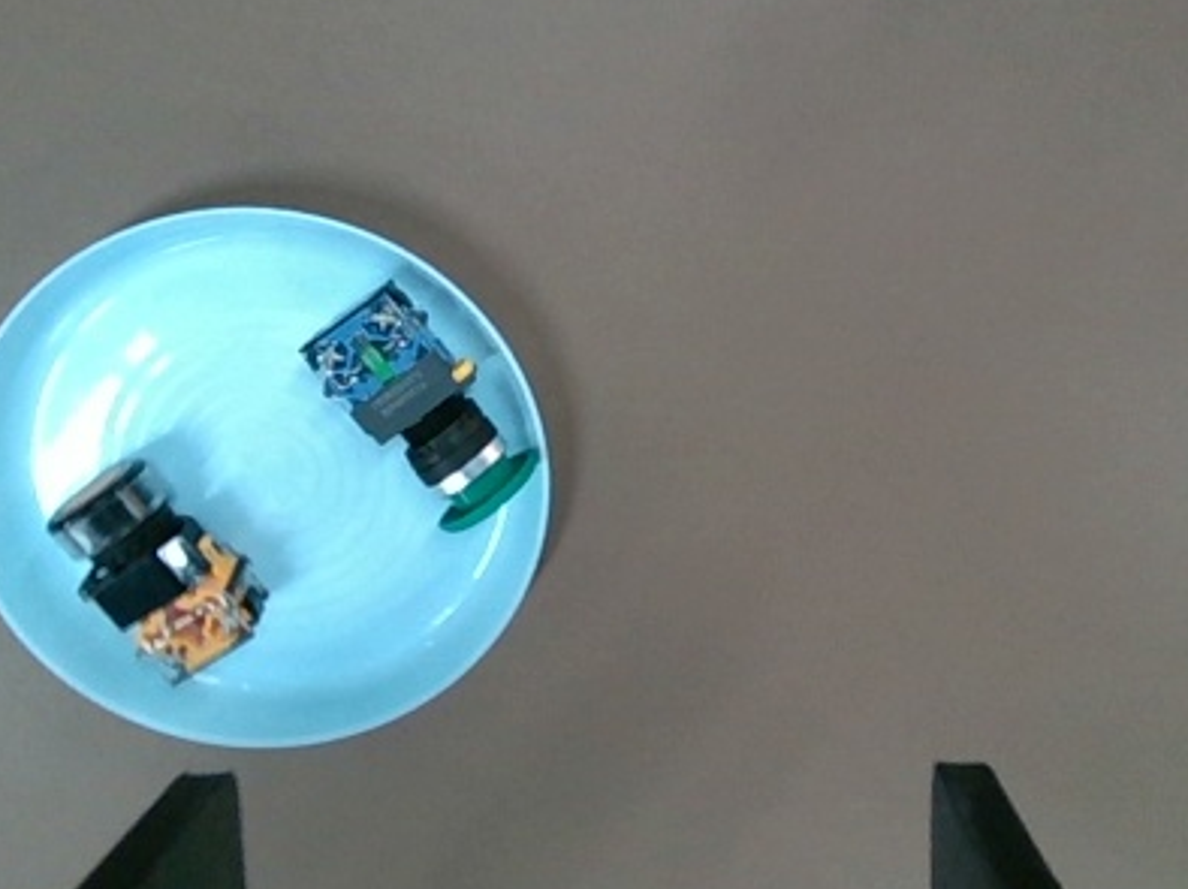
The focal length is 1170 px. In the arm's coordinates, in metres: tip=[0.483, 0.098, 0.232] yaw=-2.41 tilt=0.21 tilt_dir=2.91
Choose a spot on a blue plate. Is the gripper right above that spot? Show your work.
Blue plate: at (152, 351)
Where the gripper would land: (550, 355)
Gap right in the image ≈ -0.129 m
Gap up in the image ≈ 0.009 m
Image right, in the arm's axes = (cos(yaw), sin(yaw)) = (cos(-2.41), sin(-2.41)) = (-0.744, -0.668)
Image up, in the arm's axes = (-sin(yaw), cos(yaw)) = (0.668, -0.744)
Move = gap right * image right + gap up * image up = -0.129 * (-0.744, -0.668) + 0.009 * (0.668, -0.744) = (0.102, 0.079) m
New position = tip + move = (0.483, 0.098) + (0.102, 0.079) = (0.585, 0.177) m
Length of the move = sqrt(0.102^2 + 0.079^2) = 0.129 m
Lined up (within 0.02 m)? 0.129 >= 0.02, so no
